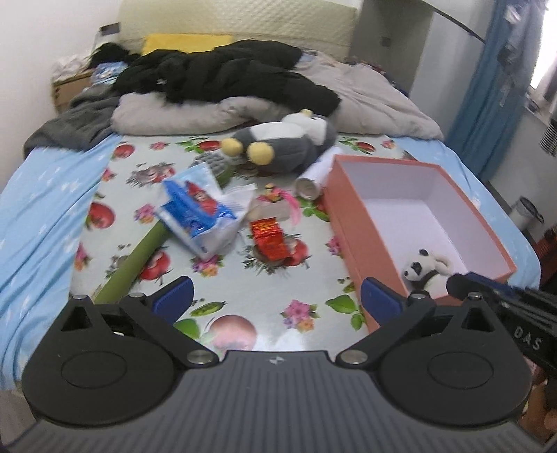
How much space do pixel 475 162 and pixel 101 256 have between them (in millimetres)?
2693

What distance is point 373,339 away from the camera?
2.63 inches

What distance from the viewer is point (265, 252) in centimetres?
44.4

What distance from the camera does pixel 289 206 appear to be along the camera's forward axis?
20.97 inches

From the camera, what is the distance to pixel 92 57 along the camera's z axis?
3.913ft

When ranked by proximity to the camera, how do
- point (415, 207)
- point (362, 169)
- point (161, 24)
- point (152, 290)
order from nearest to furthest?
point (152, 290)
point (362, 169)
point (415, 207)
point (161, 24)

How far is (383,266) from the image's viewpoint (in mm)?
344

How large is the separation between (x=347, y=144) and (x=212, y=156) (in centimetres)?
45.0

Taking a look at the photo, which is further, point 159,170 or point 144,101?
point 144,101

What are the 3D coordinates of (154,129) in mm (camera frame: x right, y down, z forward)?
(-367, -268, 684)

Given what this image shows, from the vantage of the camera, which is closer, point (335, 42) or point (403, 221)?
point (403, 221)

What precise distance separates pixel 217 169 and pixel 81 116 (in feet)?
2.118

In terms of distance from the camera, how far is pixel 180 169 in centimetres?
59.7

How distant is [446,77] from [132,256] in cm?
246.9

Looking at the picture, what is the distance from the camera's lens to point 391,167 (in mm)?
550

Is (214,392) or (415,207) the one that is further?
(415,207)

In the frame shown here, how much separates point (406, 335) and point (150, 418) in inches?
2.90

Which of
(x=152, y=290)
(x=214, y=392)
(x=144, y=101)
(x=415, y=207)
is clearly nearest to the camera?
(x=214, y=392)

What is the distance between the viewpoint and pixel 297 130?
0.603 metres

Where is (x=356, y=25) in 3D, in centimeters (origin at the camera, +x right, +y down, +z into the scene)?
(64.7, -158.5, 163.8)

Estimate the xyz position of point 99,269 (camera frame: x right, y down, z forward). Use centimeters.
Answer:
(-30.9, 8.7, 36.9)

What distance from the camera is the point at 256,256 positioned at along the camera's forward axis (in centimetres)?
45.5

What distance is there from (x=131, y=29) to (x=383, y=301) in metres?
2.154
